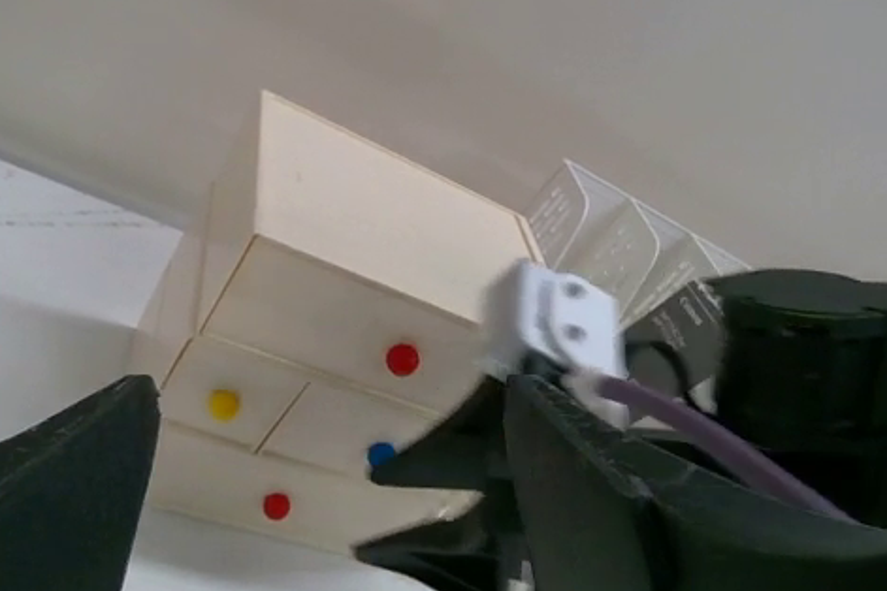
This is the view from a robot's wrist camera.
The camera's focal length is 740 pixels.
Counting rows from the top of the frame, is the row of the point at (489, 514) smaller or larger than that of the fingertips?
larger
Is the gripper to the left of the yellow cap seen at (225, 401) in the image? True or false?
false
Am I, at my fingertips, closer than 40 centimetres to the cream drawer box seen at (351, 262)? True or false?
true
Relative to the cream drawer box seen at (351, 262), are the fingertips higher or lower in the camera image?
lower
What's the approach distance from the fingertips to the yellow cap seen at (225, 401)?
6.0 inches
